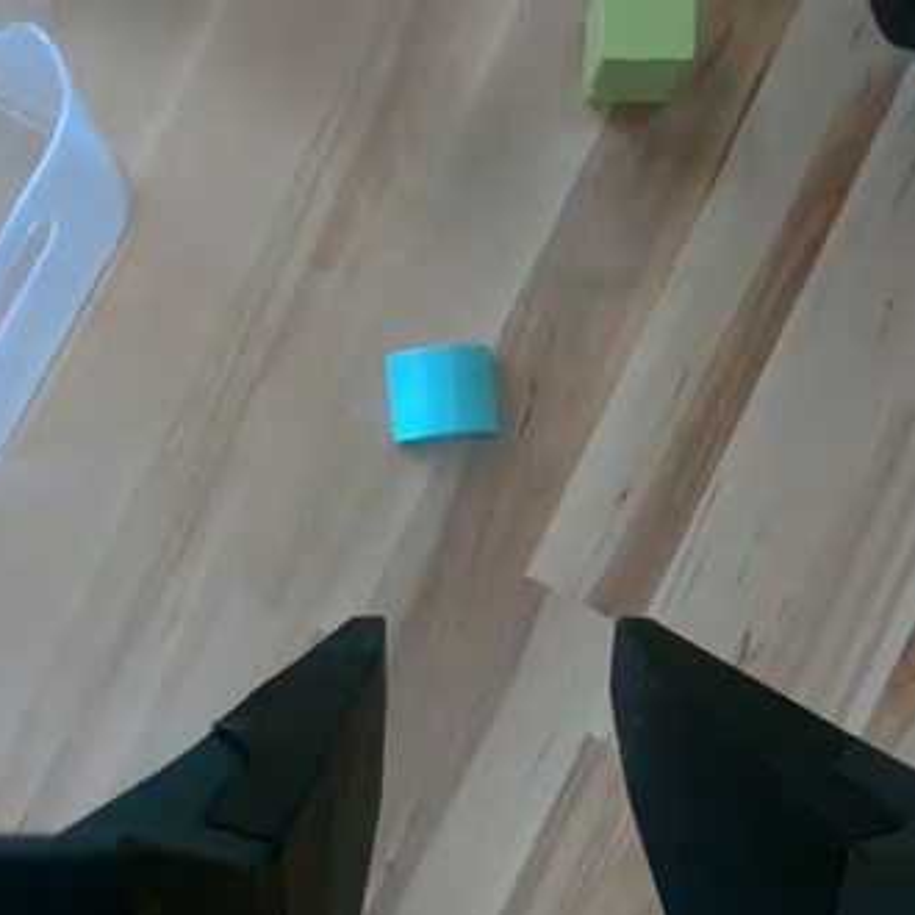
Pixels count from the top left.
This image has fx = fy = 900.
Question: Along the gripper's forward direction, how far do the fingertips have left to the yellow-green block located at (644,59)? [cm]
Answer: 22.1 cm

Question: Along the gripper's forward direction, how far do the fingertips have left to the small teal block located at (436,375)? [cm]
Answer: 19.8 cm

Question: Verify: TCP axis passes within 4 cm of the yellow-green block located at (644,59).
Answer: No

